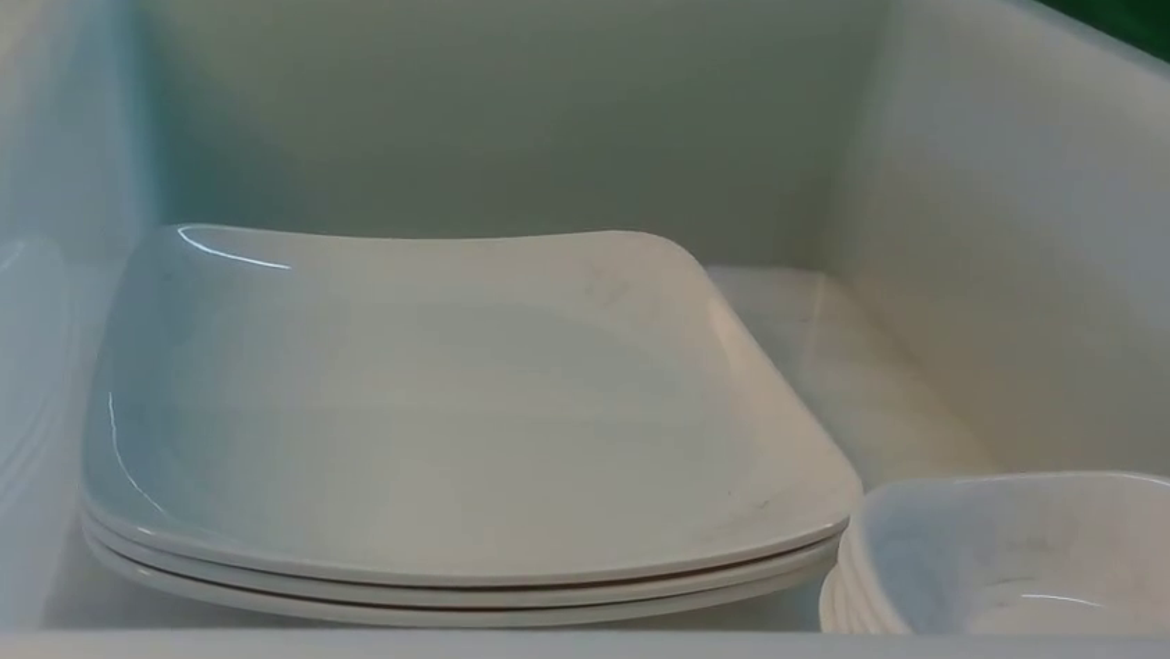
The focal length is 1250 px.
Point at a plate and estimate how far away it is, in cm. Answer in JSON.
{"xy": [430, 399], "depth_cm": 45.4}
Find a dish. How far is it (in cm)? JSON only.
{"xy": [1058, 555], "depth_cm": 34.6}
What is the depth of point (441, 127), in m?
0.577
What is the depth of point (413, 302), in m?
0.516
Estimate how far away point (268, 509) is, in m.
0.390
